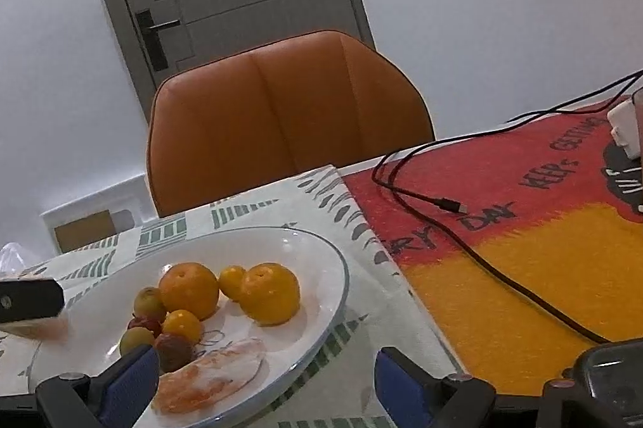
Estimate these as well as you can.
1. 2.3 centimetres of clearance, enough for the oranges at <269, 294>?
nope
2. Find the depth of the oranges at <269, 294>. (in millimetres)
281
